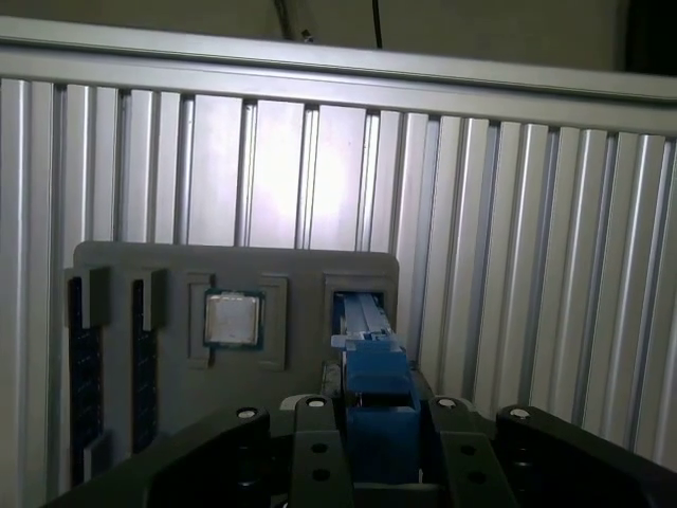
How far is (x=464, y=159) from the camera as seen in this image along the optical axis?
27.2 centimetres

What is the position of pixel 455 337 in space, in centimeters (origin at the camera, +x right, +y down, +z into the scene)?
(7.8, 5.3, 28.1)

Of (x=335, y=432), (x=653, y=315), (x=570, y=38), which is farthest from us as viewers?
(x=570, y=38)

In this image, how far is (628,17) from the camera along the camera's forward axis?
1.047m

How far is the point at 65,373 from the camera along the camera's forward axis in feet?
0.907

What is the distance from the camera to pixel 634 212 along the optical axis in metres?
0.280

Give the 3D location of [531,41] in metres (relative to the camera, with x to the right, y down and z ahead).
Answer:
(0.484, -0.546, 1.041)

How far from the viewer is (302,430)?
101 millimetres

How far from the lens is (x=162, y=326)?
26.5 centimetres

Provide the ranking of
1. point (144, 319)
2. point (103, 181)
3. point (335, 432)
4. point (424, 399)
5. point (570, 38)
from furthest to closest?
1. point (570, 38)
2. point (103, 181)
3. point (144, 319)
4. point (424, 399)
5. point (335, 432)

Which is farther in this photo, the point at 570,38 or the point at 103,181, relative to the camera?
the point at 570,38

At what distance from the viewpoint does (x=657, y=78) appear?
27.0cm

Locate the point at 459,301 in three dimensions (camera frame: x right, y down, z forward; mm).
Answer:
(81, 28, 279)

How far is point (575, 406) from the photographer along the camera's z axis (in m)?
0.291

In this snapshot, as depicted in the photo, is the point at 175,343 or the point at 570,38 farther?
the point at 570,38

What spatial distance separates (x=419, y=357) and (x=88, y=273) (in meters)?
0.214

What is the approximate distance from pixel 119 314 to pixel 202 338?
2.13 inches

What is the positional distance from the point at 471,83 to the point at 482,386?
20.2 cm

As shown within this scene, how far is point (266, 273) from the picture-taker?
26.4cm

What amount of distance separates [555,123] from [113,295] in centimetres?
30.4

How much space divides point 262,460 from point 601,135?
0.287 meters

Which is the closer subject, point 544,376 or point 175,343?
point 175,343

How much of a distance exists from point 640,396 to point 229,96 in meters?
0.346
